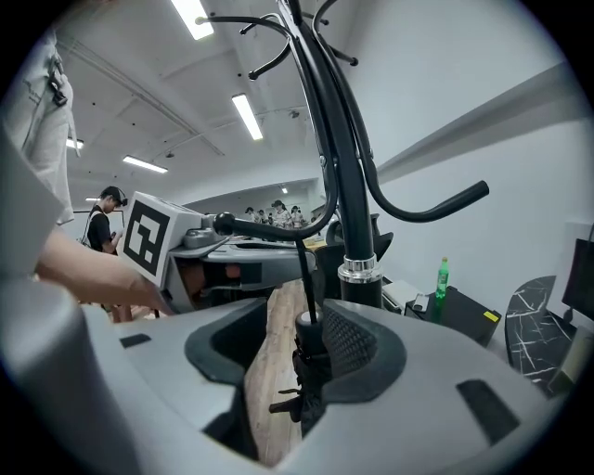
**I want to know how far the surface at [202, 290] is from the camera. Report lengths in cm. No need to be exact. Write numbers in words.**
Eleven centimetres.

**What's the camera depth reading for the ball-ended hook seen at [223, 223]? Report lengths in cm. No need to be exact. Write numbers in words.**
Eleven centimetres.

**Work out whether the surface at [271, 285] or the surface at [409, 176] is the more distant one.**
The surface at [409, 176].

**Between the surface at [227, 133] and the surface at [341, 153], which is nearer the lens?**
The surface at [341, 153].

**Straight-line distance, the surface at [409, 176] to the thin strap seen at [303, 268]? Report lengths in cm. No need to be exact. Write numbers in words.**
One hundred forty-six centimetres.

